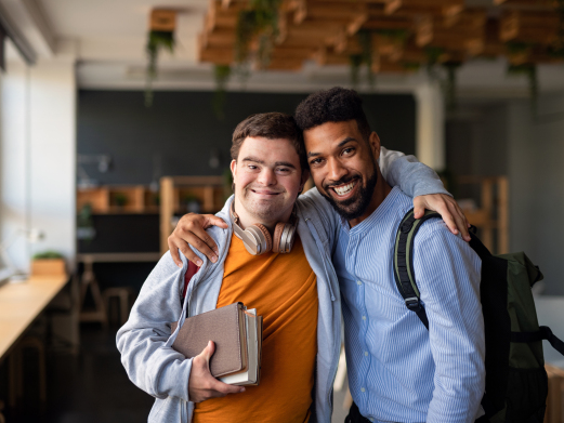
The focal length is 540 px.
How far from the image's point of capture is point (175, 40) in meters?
6.75

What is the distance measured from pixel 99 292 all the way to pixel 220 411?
275 inches

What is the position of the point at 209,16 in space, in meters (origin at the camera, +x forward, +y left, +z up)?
(5.39, 0.72, 1.95)

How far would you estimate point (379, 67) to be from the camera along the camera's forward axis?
688 centimetres

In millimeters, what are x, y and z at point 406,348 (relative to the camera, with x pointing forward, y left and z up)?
(1475, -341, -377)

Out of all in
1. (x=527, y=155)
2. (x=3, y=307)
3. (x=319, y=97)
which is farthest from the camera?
(x=527, y=155)

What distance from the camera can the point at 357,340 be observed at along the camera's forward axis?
5.28 feet

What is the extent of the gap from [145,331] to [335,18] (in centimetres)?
407

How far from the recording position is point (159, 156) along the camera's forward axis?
8537mm

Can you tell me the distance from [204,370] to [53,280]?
17.7 feet

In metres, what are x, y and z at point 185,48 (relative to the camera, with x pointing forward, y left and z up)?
(7.03, 1.26, 2.13)

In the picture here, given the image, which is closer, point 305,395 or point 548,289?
point 305,395

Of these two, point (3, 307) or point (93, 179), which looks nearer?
point (3, 307)

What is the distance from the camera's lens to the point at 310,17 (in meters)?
4.81

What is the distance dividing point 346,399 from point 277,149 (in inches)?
109

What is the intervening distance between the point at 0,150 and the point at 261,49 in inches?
142

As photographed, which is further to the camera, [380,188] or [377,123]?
[377,123]

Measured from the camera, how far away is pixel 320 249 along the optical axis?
1.61 meters

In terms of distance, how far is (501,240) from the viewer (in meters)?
7.27

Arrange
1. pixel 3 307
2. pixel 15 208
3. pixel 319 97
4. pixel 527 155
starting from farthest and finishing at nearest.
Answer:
pixel 527 155 → pixel 15 208 → pixel 3 307 → pixel 319 97

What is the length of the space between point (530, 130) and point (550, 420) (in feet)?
25.7

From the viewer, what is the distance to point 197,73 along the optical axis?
7.90 m

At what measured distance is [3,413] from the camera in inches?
174
